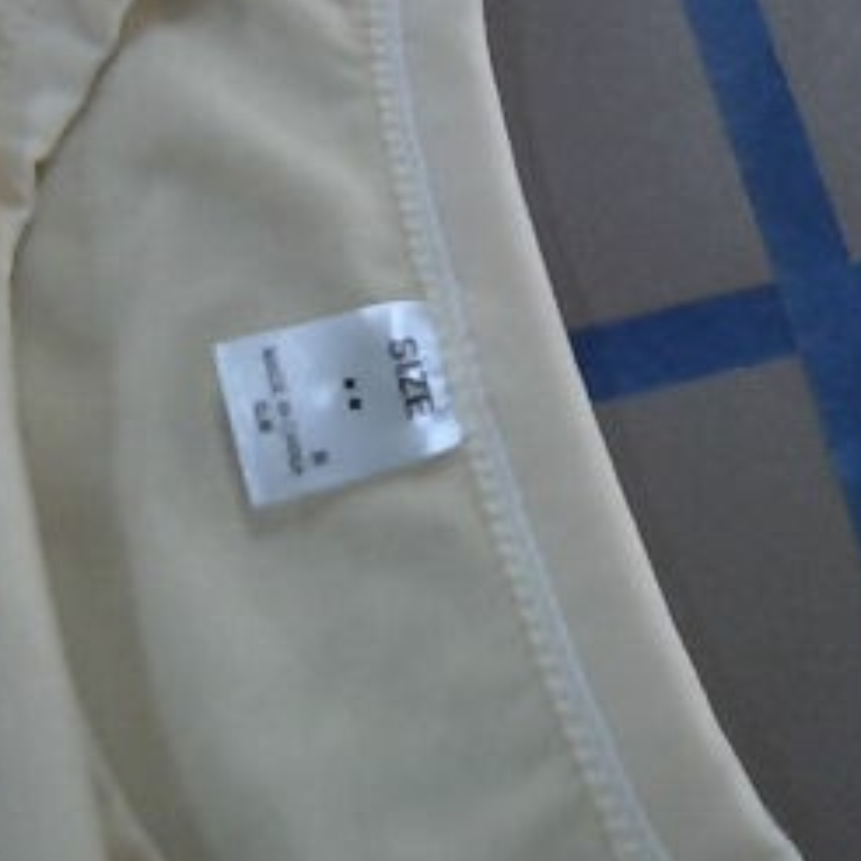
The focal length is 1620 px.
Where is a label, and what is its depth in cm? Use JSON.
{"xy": [337, 400], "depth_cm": 19.0}
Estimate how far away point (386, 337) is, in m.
0.193
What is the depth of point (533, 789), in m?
0.173
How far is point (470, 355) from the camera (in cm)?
19.2
